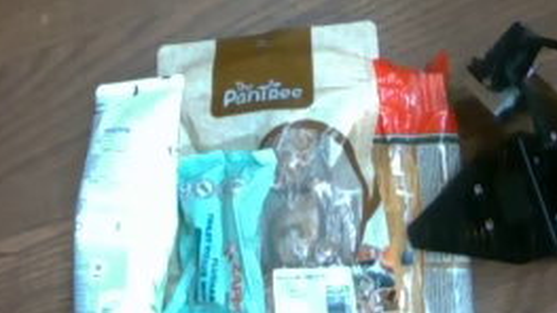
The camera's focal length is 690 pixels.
Question: Does the point at x=549, y=13 or the point at x=500, y=240 sit farther from the camera? Use a full sentence.
Answer: Between the point at x=549, y=13 and the point at x=500, y=240, the greater distance from the camera belongs to the point at x=549, y=13.

Question: What's the front-to-back distance from the point at x=517, y=146 to the point at x=306, y=153, relative to the camera? Use a full sentence.
Answer: The depth of the point at x=306, y=153 minus the depth of the point at x=517, y=146 comes out to 67 millimeters.

Question: What depth would a depth sensor at the camera report for the point at x=363, y=210? Use a full sentence.
Answer: Measured from the camera, the point at x=363, y=210 is 451 millimeters away.

Question: So how far is the point at x=437, y=53 from the point at x=549, y=13? Use a full sentence.
Answer: A straight line from the point at x=437, y=53 to the point at x=549, y=13 would be 94 millimeters long.

Question: Is the gap between the camera and the point at x=238, y=117 smaller than 700 millimeters? Yes or no?
Answer: Yes.

Question: Give me the depth of the point at x=437, y=53. Use a full sentence.
Answer: The camera is separated from the point at x=437, y=53 by 516 millimeters.

Question: In the actual world, the point at x=363, y=210 is how far from the point at x=306, y=153? Use a full sentence.
Answer: From the point at x=363, y=210 to the point at x=306, y=153 it is 51 millimeters.

